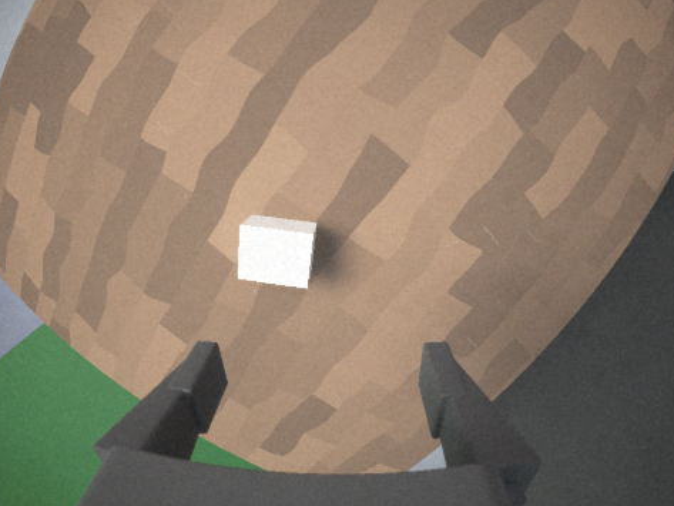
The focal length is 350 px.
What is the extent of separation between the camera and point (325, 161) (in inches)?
7.88

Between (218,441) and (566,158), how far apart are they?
37.0 cm

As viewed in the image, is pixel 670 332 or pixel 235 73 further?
pixel 670 332

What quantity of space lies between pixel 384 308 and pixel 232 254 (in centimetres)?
10.7

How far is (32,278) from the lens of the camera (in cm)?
23.3

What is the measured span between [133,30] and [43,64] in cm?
9.5

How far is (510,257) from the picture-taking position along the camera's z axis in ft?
0.709

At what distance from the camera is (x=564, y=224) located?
207 mm

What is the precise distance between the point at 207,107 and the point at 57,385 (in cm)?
58.0

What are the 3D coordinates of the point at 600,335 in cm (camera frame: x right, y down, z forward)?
(44.3, 14.1, 45.4)

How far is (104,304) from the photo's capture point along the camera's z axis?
0.237 m

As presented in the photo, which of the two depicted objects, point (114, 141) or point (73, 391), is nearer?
point (114, 141)

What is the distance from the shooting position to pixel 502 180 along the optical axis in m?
0.200

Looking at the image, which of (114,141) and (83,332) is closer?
(114,141)

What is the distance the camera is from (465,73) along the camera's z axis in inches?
7.08

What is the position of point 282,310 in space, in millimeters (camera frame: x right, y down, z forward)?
(-37, 39, 232)

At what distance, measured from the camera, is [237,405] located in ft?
0.861
